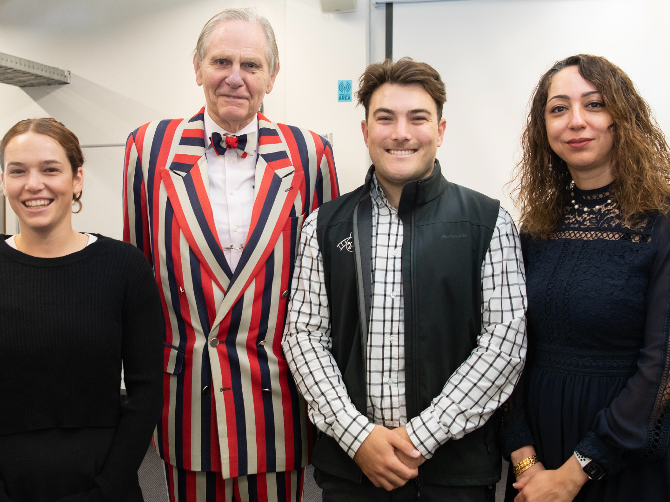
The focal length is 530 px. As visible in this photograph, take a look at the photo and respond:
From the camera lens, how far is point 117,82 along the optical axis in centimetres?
431

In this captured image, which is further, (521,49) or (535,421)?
(521,49)

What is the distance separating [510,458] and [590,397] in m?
0.26

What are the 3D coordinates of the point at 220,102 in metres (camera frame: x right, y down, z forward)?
(-0.33, -0.43, 1.51)

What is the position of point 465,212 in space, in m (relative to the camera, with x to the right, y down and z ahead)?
(0.33, -0.10, 1.35)

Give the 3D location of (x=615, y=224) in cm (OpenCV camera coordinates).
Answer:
(68, -7, 132)

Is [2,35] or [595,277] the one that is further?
[2,35]

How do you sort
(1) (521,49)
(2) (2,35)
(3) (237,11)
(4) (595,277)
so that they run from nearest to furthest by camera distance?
(4) (595,277) → (3) (237,11) → (1) (521,49) → (2) (2,35)

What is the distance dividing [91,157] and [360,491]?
3.94 meters

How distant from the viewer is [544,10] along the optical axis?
11.1 ft

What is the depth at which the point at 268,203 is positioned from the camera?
1.50 meters

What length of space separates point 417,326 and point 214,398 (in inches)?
23.2

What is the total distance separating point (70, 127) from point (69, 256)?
12.2 feet

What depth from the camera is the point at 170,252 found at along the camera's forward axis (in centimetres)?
146

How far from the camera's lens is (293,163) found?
1.59 m

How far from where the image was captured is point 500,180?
11.6 feet

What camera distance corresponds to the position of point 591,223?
4.50 feet

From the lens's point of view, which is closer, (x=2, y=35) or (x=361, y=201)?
(x=361, y=201)

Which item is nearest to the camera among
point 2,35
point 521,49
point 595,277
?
point 595,277

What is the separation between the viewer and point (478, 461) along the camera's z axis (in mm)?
1288

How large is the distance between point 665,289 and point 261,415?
3.42 feet

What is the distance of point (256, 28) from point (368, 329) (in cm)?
93

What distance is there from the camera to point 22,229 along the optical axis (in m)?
1.34
